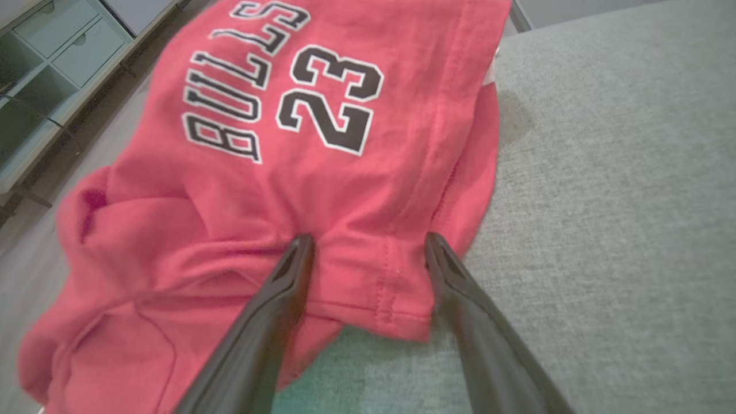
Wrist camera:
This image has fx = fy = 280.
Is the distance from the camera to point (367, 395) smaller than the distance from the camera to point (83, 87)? Yes
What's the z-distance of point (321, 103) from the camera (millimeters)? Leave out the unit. 109
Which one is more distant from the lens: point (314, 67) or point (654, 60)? point (654, 60)
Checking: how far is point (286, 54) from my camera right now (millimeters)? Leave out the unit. 112
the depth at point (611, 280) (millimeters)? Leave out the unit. 92
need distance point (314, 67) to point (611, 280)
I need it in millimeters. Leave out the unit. 133
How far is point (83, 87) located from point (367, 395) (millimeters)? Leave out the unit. 1871
